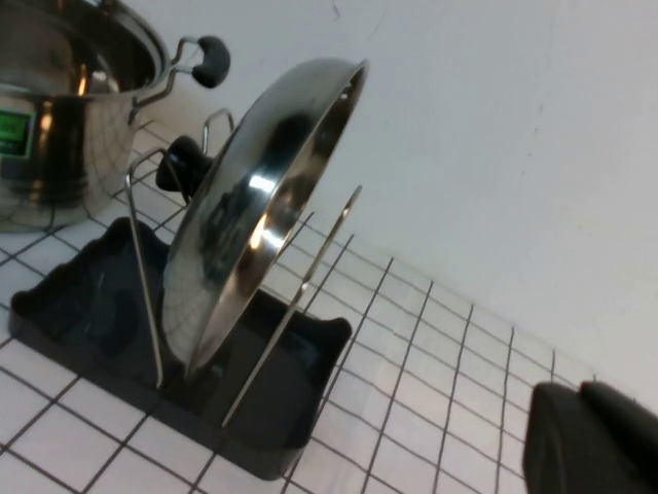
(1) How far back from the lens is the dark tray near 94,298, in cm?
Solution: 44.8
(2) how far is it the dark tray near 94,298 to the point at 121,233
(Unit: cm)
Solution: 7.1
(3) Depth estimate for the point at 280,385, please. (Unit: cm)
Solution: 46.2
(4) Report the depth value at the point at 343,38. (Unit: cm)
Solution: 57.3
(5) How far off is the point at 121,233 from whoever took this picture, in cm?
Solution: 49.8
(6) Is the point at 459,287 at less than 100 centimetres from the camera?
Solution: yep
